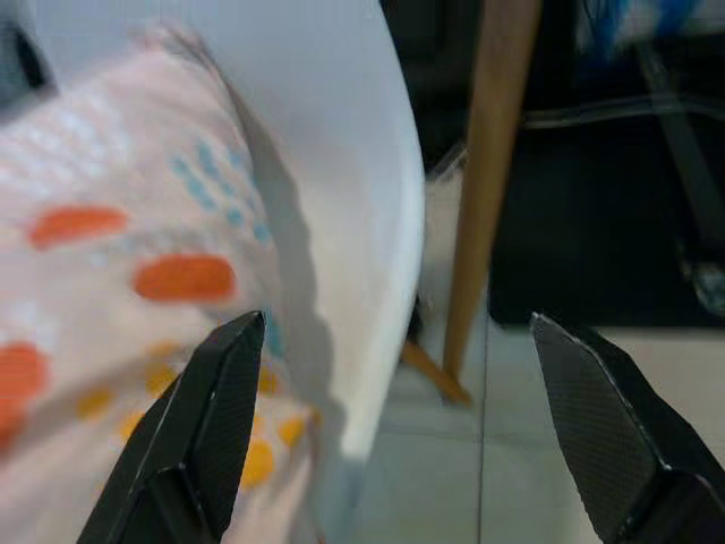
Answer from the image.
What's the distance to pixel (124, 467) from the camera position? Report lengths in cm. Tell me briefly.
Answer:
Maybe 6.9 cm.
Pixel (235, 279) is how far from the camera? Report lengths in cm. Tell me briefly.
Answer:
Its depth is about 25.6 cm.
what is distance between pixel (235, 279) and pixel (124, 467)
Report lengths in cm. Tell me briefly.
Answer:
I'd say 19.1 cm.
